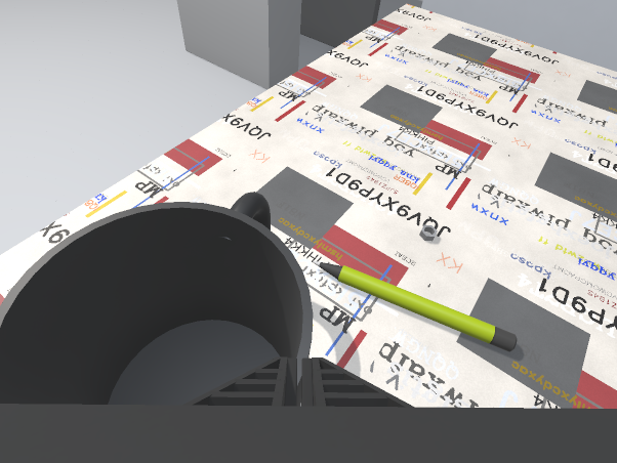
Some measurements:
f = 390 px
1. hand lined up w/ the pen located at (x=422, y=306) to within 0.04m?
No.
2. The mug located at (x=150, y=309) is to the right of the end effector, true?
No.
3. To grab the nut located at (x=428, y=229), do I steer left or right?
Right, I think.
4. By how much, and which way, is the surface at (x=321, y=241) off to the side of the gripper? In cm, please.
About 1.3cm right, I think.
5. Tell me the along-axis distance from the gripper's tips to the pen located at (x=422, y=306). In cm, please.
Something like 11.8cm.
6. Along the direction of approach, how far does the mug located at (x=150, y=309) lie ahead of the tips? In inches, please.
Approximately 3.4in.
